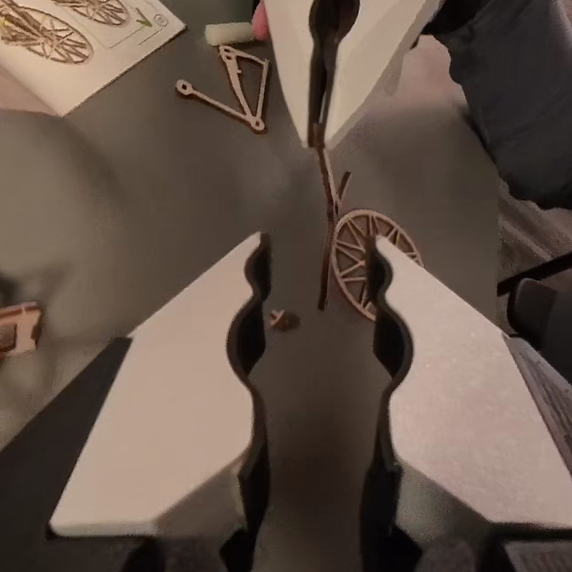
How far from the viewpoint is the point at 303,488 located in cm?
19.5

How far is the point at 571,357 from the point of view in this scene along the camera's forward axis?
0.28 m

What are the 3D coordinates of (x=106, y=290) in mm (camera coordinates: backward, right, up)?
(-184, -64, -2)

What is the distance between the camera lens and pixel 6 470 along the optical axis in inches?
2.87

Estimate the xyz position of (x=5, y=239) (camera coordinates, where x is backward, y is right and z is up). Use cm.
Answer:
(-17.2, -9.2, 1.5)

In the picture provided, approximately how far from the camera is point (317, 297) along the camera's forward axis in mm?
231

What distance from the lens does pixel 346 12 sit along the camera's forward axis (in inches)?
7.52

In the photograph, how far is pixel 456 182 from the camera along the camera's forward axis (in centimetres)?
33.1

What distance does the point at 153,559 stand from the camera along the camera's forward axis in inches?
2.52

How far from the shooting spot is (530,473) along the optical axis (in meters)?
0.07

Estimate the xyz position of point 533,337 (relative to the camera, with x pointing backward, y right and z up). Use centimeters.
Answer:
(-47.6, 25.2, -5.2)

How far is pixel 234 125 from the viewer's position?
0.798 feet
